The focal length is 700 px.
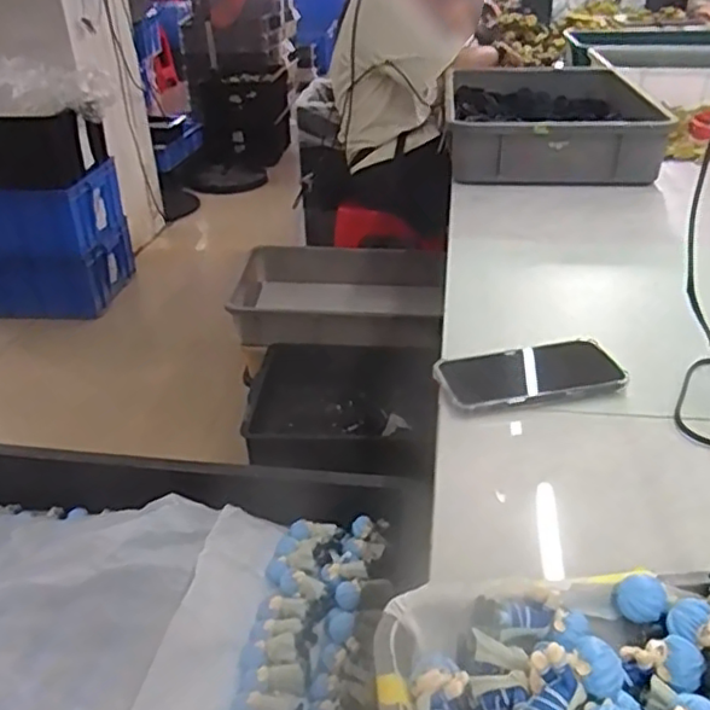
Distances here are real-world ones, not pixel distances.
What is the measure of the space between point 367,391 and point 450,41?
1083 mm

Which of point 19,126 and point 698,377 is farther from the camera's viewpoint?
point 19,126

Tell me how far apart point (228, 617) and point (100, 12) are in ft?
7.589

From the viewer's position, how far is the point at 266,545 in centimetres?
78.9

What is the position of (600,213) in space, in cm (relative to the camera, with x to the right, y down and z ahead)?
(34.4, -19.9, 98.6)

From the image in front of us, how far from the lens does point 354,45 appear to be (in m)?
1.647

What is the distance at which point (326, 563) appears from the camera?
760 millimetres

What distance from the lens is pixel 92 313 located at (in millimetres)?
2472

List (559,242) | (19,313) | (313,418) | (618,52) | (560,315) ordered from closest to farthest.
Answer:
(560,315) → (559,242) → (313,418) → (618,52) → (19,313)

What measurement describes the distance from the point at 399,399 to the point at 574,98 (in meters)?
0.707

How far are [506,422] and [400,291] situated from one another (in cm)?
114.0

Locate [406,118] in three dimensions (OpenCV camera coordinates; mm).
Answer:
(127, -585, 1744)

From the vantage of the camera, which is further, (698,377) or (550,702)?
(698,377)

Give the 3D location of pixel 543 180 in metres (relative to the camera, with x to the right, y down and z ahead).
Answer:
(0.294, -0.272, 1.095)

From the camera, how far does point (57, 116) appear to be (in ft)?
6.995

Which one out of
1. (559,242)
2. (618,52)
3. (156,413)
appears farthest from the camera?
(156,413)

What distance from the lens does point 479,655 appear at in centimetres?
37.5

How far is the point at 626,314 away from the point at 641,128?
41.2 cm

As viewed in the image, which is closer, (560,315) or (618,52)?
(560,315)

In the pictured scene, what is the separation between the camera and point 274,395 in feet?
4.730

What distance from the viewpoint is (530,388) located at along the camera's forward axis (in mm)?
625

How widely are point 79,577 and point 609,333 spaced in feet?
2.010

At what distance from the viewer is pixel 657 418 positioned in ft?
1.952
